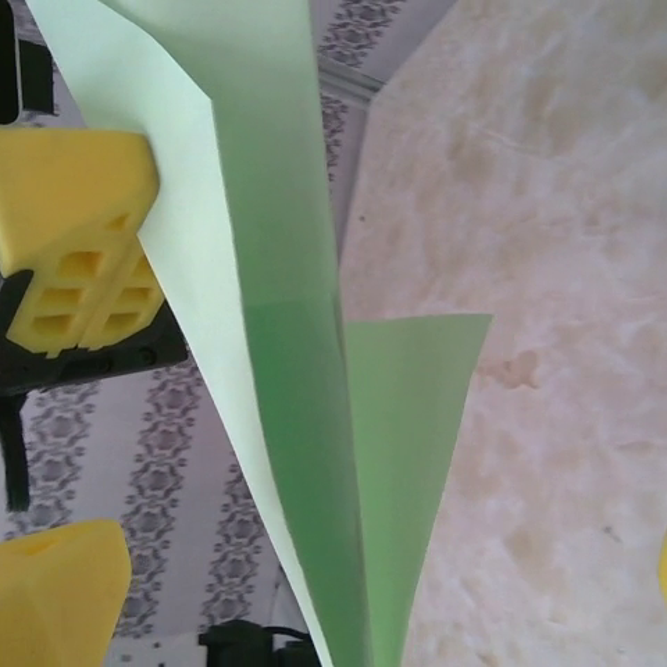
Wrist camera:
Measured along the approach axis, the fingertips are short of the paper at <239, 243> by 0.9 inches.
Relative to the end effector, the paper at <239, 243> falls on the left.
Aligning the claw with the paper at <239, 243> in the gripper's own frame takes 1.0 inches left and 1.8 inches up.
